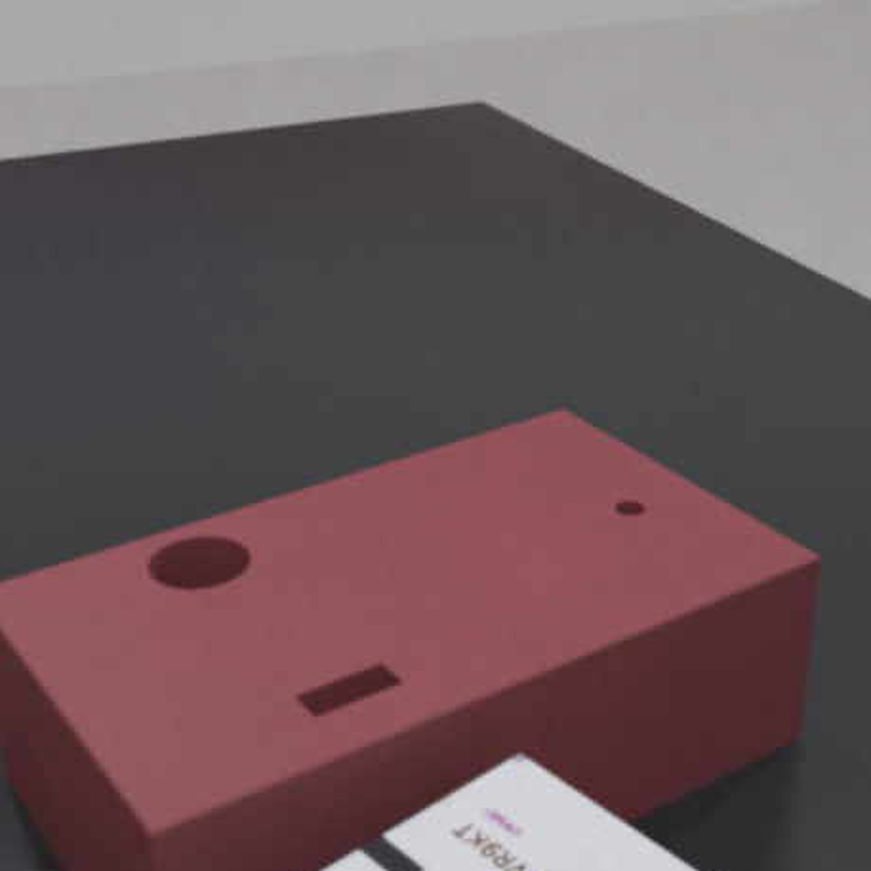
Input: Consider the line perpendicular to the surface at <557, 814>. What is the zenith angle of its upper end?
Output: 0 deg
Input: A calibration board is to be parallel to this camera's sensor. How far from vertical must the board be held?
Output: 26 deg
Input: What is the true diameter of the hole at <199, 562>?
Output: 0.9 inches
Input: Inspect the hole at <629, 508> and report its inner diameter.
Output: 0.3 inches
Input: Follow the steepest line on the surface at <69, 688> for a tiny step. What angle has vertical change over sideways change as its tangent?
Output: 0 deg
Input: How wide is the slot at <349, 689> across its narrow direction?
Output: 0.3 inches
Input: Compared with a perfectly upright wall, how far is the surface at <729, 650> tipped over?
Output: 0 deg
